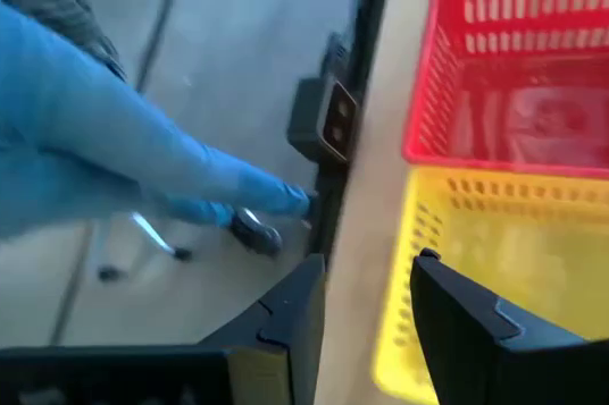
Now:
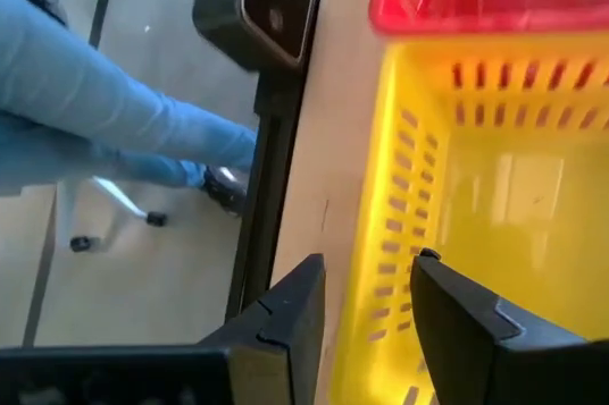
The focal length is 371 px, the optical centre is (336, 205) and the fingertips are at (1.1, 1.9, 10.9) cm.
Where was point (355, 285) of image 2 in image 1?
[384, 312]
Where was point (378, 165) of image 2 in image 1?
[403, 233]
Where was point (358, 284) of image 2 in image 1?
[387, 311]
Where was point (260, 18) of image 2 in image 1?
[328, 135]
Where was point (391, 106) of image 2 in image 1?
[412, 201]
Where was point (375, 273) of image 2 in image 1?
[399, 303]
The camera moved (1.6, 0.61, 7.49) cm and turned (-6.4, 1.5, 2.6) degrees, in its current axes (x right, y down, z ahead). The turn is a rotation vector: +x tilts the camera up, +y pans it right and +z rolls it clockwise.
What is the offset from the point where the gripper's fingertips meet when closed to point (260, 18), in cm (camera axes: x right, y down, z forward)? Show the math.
Match in image 1: (328, 135)
Lens distortion: small
With the camera's turn undone = (328, 135) rotated by (6.4, -1.5, -2.6) degrees = (314, 92)
Shift in y = 92 - 18 = 74 px
Pixels from centre = 92 - 205 = -113 px
Depth = (focal length * move down - pixels from centre * move ahead) / shift = (371 * 0.61 - (-113) * 7.49) / 74 = (226.31 - (-846.37)) / 74 = 1072.68 / 74 = 14.5 cm
Right of the camera = (x - centre x) * depth / focal length = (260 - 336) * 14.5 / 371 = -3.0 cm
Down from the camera = (y - centre y) * depth / focal length = (18 - 205) * 14.5 / 371 = -7.3 cm
From the fingertips = (right, down, depth) - fingertips = (-3.0, -7.3, 14.5) - (1.1, 1.9, 10.9) = (-4.1, -9.2, 3.6) cm
If I closed now, would that point be between the fingertips? no
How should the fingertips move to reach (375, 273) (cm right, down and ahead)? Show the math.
Match in image 1: (399, 303)
Lens distortion: small
With the camera's turn undone = (399, 303) rotated by (6.4, -1.5, -2.6) degrees = (391, 257)
Shift in x = 391 - 375 = 16 px
Pixels from centre = 391 - 336 = 55 px
Depth = (focal length * move right - pixels from centre * move ahead) / shift = (371 * 1.6 - 55 * 7.49) / 16 = (593.6 - 411.95) / 16 = 181.65 / 16 = 11.4 cm
Right of the camera = (x - centre x) * depth / focal length = (375 - 336) * 11.4 / 371 = 1.2 cm
Down from the camera = (y - centre y) * depth / focal length = (273 - 205) * 11.4 / 371 = 2.1 cm
From the fingertips = (right, down, depth) - fingertips = (1.2, 2.1, 11.4) - (1.1, 1.9, 10.9) = (0.1, 0.2, 0.5) cm
If I closed now, would that point be between the fingertips? yes
